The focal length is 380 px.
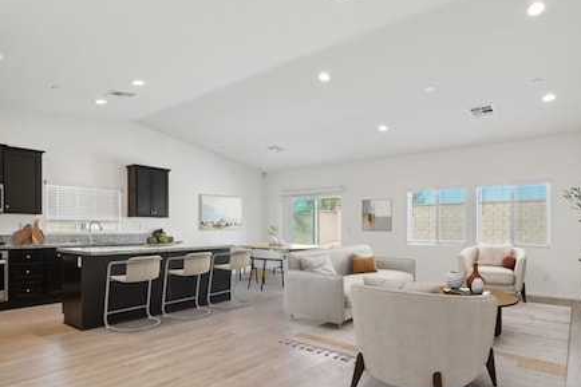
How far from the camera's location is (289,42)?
13.9 feet

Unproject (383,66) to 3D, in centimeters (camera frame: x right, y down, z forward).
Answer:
(118, -158, 473)

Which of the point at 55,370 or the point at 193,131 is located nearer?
the point at 55,370

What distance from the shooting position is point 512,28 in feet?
12.0

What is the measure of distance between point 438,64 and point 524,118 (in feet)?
7.13

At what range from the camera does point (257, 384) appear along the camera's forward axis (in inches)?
114

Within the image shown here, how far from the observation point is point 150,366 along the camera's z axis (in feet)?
11.1

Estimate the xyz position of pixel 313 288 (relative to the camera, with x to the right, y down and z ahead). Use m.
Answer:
(0.30, 1.15, 4.53)

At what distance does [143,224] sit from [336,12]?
19.8 feet

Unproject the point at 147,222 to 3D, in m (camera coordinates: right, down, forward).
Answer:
(-2.85, 0.62, 8.12)

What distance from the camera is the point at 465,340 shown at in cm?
217

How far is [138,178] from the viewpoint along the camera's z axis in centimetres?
782

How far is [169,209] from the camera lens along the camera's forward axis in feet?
28.0

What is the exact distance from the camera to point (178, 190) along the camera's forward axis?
8766mm

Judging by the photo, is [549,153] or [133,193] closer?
[549,153]

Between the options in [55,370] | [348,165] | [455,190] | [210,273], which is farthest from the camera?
[348,165]

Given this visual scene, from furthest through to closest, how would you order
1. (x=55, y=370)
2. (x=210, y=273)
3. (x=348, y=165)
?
(x=348, y=165), (x=210, y=273), (x=55, y=370)

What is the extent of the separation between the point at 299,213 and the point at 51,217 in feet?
17.4

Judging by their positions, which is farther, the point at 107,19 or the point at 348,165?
the point at 348,165

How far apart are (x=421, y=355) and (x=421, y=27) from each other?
317 cm

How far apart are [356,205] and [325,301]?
466 cm

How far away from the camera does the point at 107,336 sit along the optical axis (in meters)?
4.32

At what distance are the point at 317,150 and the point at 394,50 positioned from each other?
169 inches
